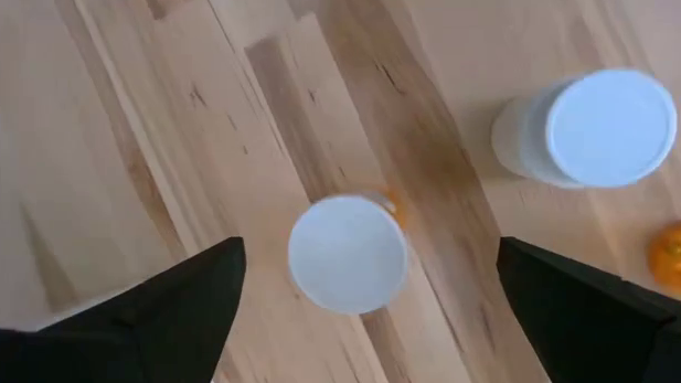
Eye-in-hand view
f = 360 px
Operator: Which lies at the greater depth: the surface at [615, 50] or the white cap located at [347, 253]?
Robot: Farther: the surface at [615, 50]
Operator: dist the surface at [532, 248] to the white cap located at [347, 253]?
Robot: They're about 6.3 centimeters apart.
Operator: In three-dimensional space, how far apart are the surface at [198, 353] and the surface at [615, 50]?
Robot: The distance is about 20.7 centimeters.
